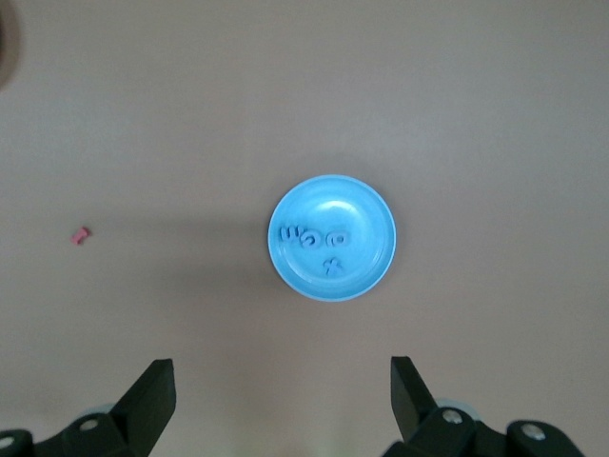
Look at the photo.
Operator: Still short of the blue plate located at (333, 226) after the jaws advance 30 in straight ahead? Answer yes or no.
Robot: No
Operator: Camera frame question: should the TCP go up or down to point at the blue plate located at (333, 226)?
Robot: For the fingers to point right at the blue plate located at (333, 226), the wrist-cam view says move up.
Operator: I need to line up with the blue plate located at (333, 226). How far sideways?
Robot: Measured sideways from the fingers, the position of the blue plate located at (333, 226) is 2.3 in right.
